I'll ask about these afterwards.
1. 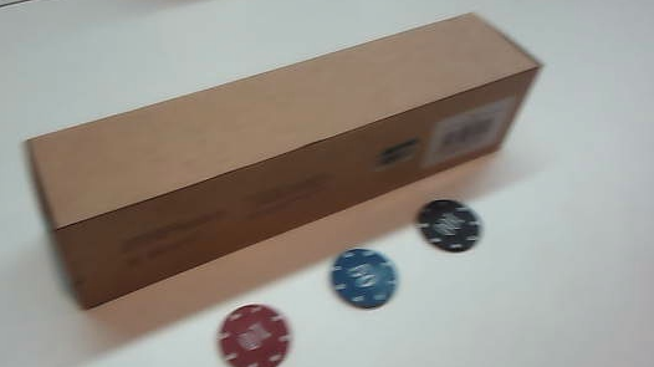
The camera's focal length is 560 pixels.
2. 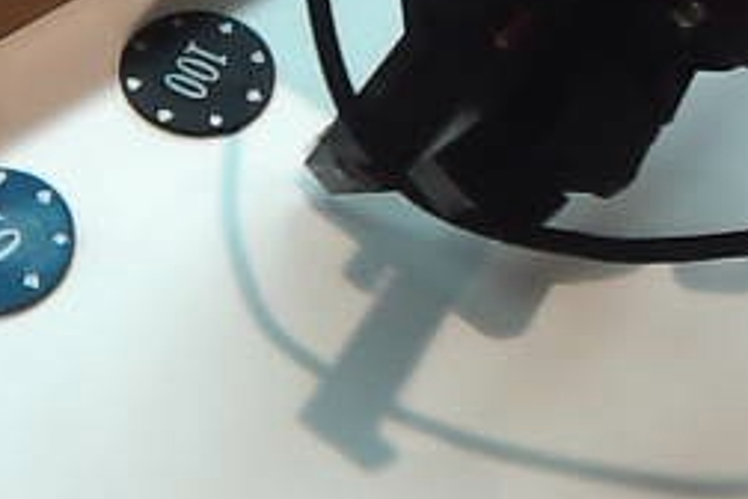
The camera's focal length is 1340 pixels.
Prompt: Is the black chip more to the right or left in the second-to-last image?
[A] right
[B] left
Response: A

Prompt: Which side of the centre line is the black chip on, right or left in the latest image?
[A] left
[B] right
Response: A

